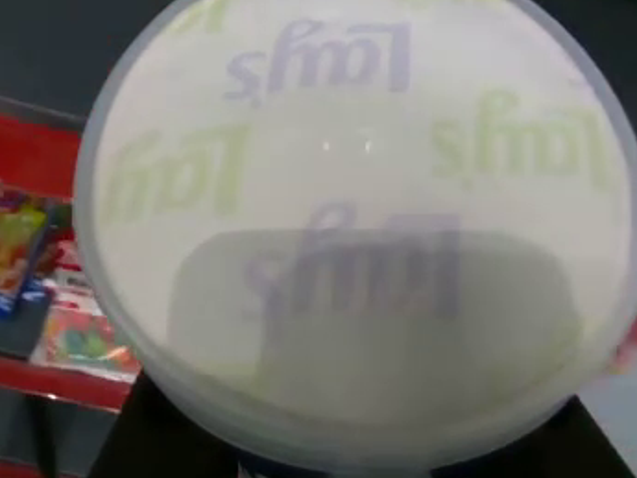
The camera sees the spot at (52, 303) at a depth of 0.670 meters.
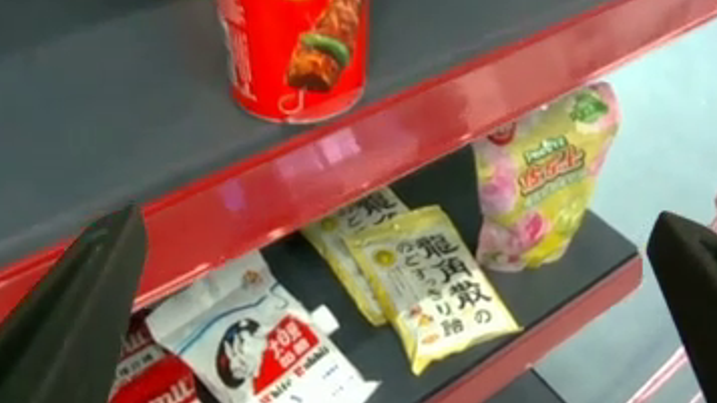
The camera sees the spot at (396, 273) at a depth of 0.732 meters.
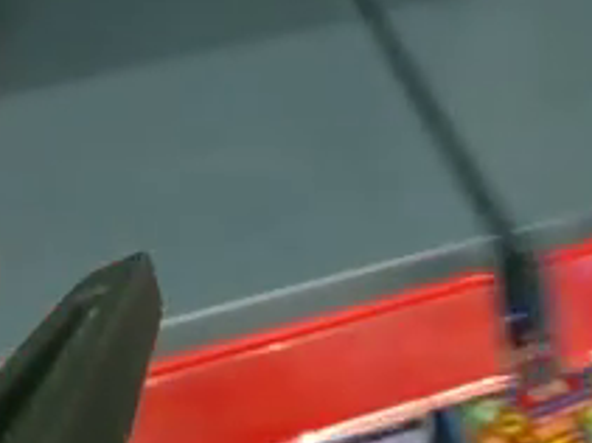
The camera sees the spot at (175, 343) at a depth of 0.265 meters.
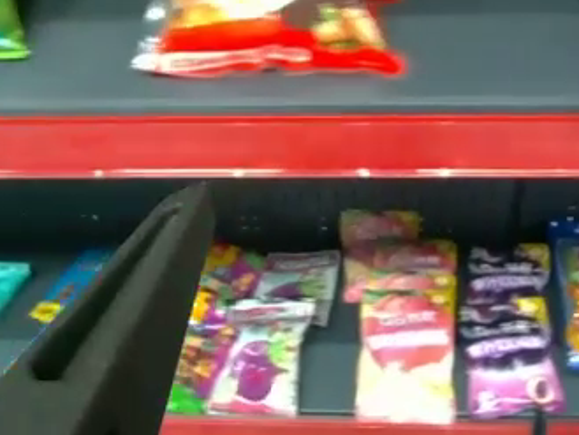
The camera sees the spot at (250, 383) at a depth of 0.683 meters.
